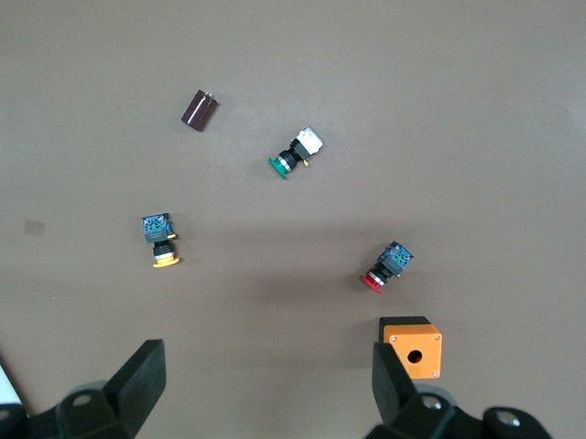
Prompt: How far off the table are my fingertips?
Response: The tips are 0.389 m up.

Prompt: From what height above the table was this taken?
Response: The camera is at 0.542 m.

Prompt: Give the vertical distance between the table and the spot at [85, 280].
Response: It's 0.000 m up.

